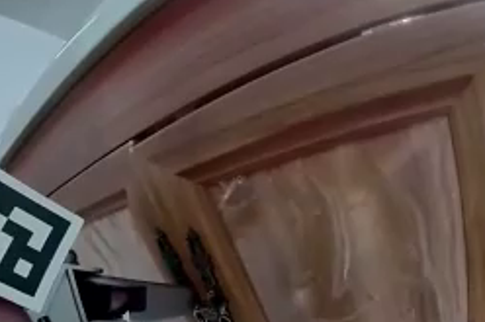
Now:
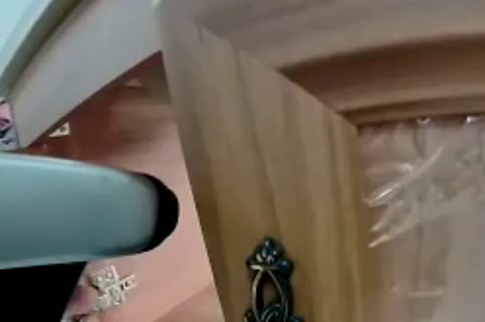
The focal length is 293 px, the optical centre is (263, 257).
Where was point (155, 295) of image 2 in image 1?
hidden
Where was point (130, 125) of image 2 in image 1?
hidden
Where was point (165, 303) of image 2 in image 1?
hidden
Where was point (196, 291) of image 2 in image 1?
hidden
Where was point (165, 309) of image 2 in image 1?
hidden
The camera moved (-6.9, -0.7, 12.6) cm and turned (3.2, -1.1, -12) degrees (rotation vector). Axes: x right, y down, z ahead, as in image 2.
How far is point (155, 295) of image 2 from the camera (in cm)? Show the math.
Match in image 1: hidden, so can't triangulate
Depth ~ 40.7 cm
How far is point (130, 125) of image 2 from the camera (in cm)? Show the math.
Match in image 1: hidden, so can't triangulate
Depth ~ 35.7 cm
